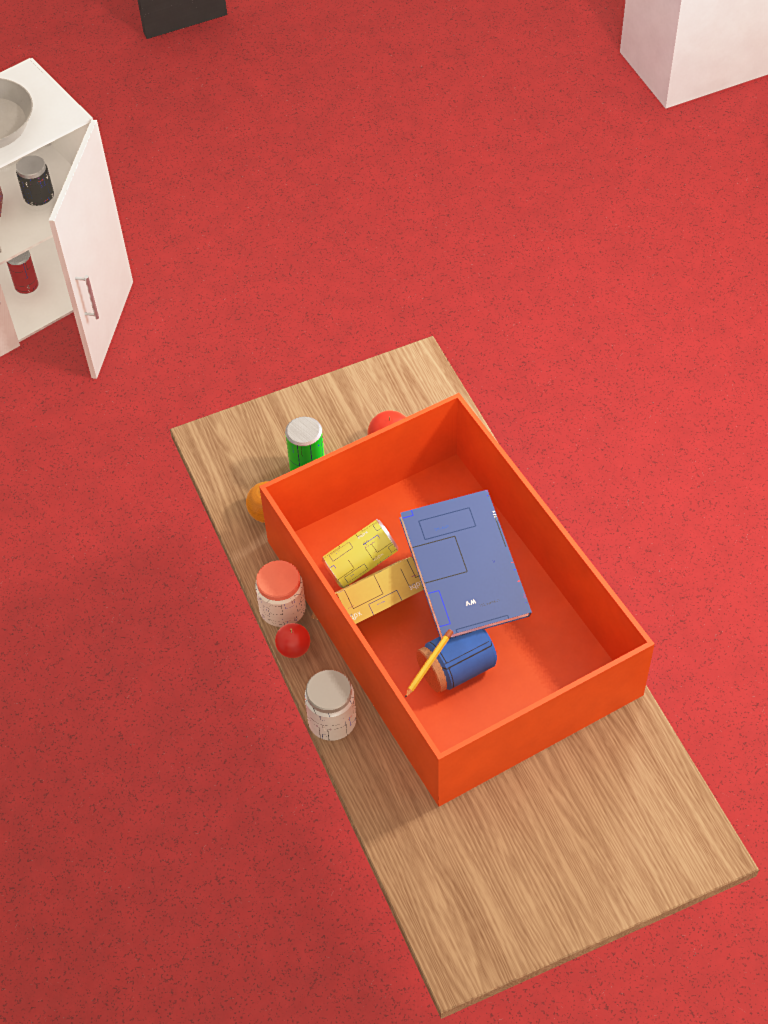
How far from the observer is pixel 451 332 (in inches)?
170.66

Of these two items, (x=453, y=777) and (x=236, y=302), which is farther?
(x=236, y=302)

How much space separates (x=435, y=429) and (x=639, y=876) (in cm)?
87.0

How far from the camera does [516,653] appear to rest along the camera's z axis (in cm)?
278.1

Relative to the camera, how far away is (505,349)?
429.5 cm

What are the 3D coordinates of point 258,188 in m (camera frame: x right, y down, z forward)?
(-0.360, -0.927, 4.667)

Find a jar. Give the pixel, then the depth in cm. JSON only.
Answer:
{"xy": [280, 593], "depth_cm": 275.0}

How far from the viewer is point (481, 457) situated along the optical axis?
2915mm

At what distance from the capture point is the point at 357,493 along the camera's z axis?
9.686 feet

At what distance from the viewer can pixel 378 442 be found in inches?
112.86

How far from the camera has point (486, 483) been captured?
9.681ft

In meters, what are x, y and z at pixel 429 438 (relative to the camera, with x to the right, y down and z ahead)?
(0.082, -0.133, 2.942)

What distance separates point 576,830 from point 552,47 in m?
3.075

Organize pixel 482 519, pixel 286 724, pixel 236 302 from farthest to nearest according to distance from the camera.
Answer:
pixel 236 302 > pixel 286 724 > pixel 482 519

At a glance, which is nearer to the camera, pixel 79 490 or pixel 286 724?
pixel 286 724

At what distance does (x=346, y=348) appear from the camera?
4.313m

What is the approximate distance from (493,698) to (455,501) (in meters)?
0.338

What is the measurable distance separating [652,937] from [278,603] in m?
1.200
